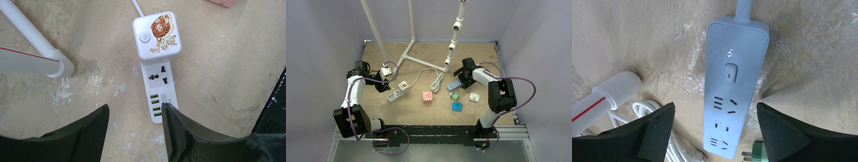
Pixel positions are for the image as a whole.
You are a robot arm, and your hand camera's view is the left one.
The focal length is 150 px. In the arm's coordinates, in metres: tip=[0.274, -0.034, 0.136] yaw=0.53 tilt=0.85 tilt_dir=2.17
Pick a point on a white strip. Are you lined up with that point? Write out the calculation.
White strip: pixel (161, 91)
Spot straight below the gripper: (144, 95)
Offset right in the image ≈ 0.030 m
Offset up in the image ≈ 0.010 m
Image right, in the arm's axes = (cos(yaw), sin(yaw)) = (cos(0.53), sin(0.53)) = (0.863, 0.506)
Image up, in the arm's axes = (-sin(yaw), cos(yaw)) = (-0.506, 0.863)
Move = offset right × image right + offset up × image up = 0.030 × (0.863, 0.506) + 0.010 × (-0.506, 0.863) = (0.021, 0.024) m
New position = tip + move = (0.274, -0.034) + (0.021, 0.024) = (0.295, -0.010) m
Length of the move = √(0.021² + 0.024²) = 0.032 m
Lined up (within 0.02 m)? 0.032 ≥ 0.02, so no
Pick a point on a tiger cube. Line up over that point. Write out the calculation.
Tiger cube: pixel (156, 35)
Spot straight below the gripper: (144, 95)
Offset right in the image ≈ 0.021 m
Offset up in the image ≈ 0.083 m
Image right, in the arm's axes = (cos(yaw), sin(yaw)) = (cos(0.53), sin(0.53)) = (0.863, 0.506)
Image up, in the arm's axes = (-sin(yaw), cos(yaw)) = (-0.506, 0.863)
Move = offset right × image right + offset up × image up = 0.021 × (0.863, 0.506) + 0.083 × (-0.506, 0.863) = (-0.024, 0.082) m
New position = tip + move = (0.274, -0.034) + (-0.024, 0.082) = (0.250, 0.048) m
Length of the move = √((-0.024)² + 0.082²) = 0.085 m
Lined up to begin with (within 0.02 m)? 0.085 ≥ 0.02, so no
